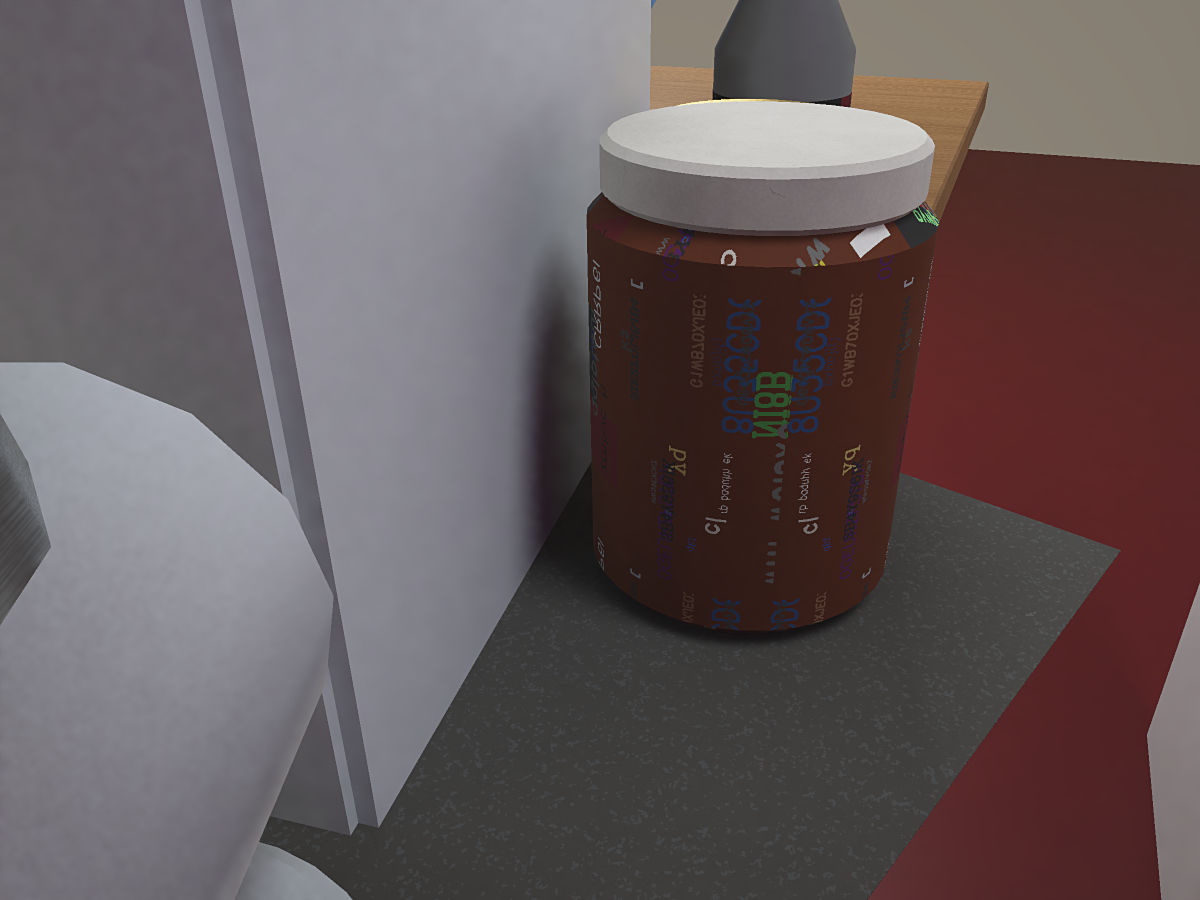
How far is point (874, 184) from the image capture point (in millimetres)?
214

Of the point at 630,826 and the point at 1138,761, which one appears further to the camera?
the point at 1138,761

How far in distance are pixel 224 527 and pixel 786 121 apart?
185mm

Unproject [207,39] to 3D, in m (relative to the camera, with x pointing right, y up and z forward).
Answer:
(-0.055, 0.058, 0.139)

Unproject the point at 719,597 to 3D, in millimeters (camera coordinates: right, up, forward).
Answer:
(31, -39, 259)

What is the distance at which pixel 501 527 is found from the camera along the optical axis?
0.270 m

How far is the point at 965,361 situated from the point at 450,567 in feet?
7.785

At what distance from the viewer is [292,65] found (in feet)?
0.497

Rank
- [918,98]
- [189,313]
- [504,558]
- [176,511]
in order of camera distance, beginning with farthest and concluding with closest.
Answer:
[918,98] > [504,558] > [189,313] > [176,511]

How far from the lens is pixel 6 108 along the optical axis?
0.492ft

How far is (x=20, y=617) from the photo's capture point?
3.61 inches

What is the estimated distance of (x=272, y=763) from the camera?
0.121m

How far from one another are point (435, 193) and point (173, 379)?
68 millimetres

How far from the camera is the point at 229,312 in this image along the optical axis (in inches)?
6.17

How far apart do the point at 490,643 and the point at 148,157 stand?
6.28 inches

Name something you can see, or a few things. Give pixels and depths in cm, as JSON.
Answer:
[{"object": "jar", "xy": [754, 354], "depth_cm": 22.5}]

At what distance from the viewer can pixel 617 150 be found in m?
0.230

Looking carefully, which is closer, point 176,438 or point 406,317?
point 176,438
